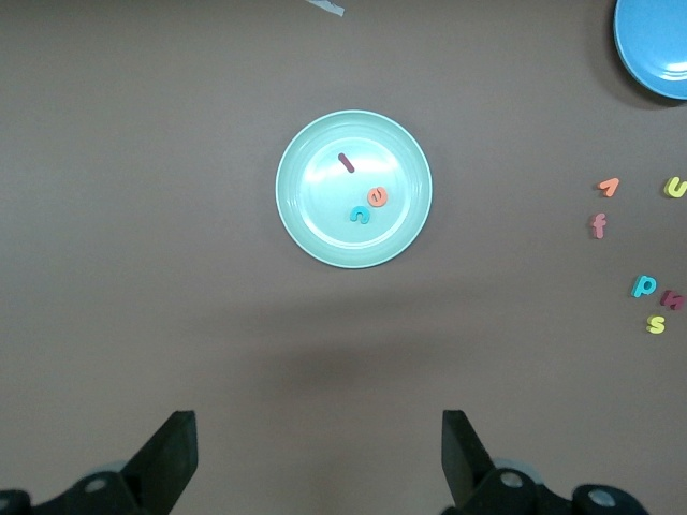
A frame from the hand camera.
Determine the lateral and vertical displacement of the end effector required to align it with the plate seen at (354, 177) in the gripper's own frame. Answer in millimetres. 20 right; 139 up
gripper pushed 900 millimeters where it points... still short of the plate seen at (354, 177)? No
